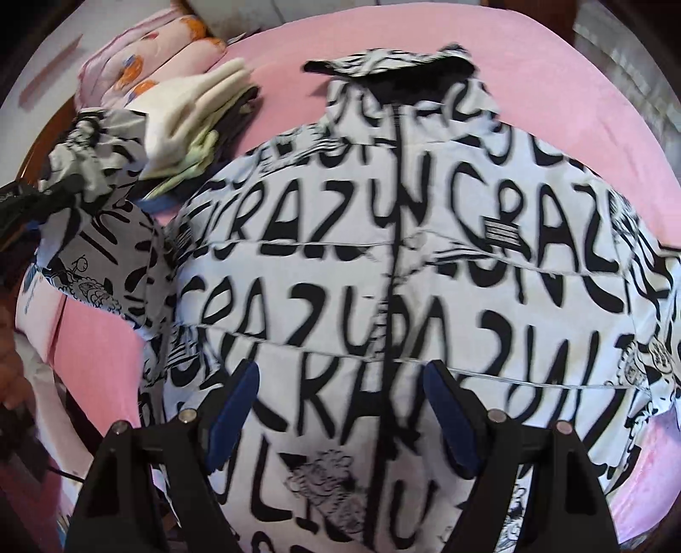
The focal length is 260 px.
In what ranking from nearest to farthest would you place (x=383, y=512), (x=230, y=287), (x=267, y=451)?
1. (x=383, y=512)
2. (x=267, y=451)
3. (x=230, y=287)

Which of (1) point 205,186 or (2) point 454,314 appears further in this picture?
(1) point 205,186

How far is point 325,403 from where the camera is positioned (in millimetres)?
212

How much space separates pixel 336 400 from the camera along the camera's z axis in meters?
0.210

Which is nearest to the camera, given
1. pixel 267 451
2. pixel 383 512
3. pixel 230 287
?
pixel 383 512

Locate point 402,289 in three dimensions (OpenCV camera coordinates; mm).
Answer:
(48, -3, 203)

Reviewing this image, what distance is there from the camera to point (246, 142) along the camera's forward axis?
368 mm

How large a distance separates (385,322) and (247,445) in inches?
7.08

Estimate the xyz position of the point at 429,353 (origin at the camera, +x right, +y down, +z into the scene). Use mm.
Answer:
(62, 42, 172)

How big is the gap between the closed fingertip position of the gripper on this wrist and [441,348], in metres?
0.083

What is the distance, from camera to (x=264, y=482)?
199mm

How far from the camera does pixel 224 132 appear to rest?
34.1 cm

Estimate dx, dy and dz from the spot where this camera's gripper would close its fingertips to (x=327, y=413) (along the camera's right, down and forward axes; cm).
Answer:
(-1.3, 6.8, 7.9)

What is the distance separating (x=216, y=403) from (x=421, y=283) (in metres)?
0.160

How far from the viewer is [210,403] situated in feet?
0.259

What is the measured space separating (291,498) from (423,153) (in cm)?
37.8

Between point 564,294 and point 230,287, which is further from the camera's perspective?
point 230,287

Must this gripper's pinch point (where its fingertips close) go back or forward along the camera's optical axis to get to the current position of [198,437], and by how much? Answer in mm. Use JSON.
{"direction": "back", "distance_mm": 64}

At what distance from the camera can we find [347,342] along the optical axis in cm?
21.9

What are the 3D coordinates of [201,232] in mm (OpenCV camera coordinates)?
(-187, -81, 307)

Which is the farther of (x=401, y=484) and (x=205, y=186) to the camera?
(x=205, y=186)

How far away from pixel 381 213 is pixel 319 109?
251 millimetres

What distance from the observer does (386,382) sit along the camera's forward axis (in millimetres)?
193

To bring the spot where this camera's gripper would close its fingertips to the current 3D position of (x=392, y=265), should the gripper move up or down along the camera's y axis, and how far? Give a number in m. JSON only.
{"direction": "up", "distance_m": 0.060}

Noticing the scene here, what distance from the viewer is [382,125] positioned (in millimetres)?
274

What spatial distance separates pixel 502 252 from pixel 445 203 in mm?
70

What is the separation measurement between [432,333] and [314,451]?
0.142 metres
